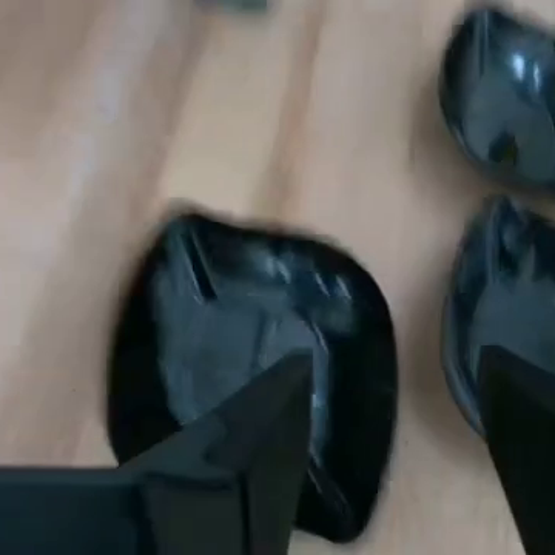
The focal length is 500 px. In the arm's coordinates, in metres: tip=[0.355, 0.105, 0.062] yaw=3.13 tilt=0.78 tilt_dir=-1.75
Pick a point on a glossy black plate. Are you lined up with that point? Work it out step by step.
Glossy black plate: at (551, 301)
Going straight down, the gripper lands at: (353, 400)
Error right in the picture ≈ 0.067 m
Error up in the picture ≈ 0.034 m
Picture right, in the arm's axes = (cos(yaw), sin(yaw)) = (cos(3.13), sin(3.13)) = (-1.000, 0.012)
Picture up, in the arm's axes = (-sin(yaw), cos(yaw)) = (-0.012, -1.000)
Move = error right × picture right + error up × picture up = 0.067 × (-1.000, 0.012) + 0.034 × (-0.012, -1.000) = (-0.067, -0.033) m
Goal = tip + move = (0.355, 0.105) + (-0.067, -0.033) = (0.288, 0.072) m
Distance to move = √((-0.067)² + (-0.033)²) = 0.075 m
Lined up (within 0.02 m)? 0.075 ≥ 0.02, so no
